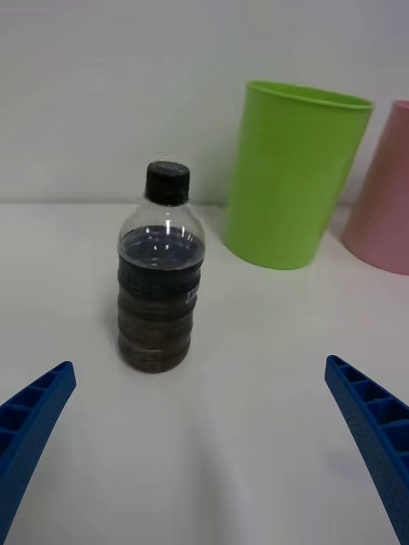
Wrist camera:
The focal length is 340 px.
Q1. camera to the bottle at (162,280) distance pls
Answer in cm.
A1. 24.4 cm

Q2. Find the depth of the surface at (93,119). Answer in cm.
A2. 51.5 cm

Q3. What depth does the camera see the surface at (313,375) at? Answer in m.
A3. 0.320 m

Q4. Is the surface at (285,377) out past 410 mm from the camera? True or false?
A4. false

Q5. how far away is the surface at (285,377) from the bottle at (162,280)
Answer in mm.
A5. 158 mm

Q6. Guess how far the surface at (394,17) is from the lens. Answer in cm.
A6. 52.6 cm

